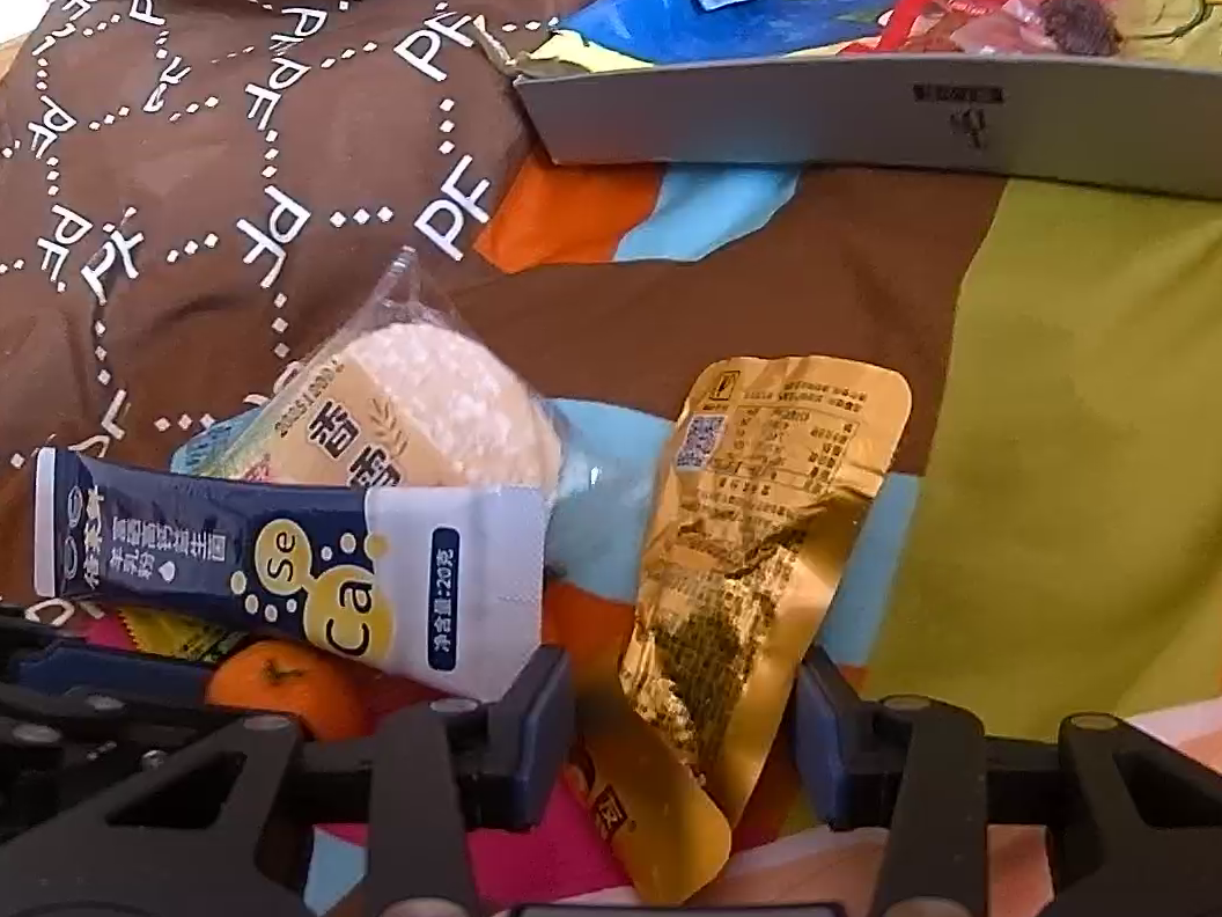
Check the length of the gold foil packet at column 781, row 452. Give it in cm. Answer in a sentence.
From one end to the other, the gold foil packet at column 781, row 452 is roughly 9.4cm.
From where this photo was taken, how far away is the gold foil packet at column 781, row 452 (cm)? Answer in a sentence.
Measured from the camera, the gold foil packet at column 781, row 452 is 14.3cm away.
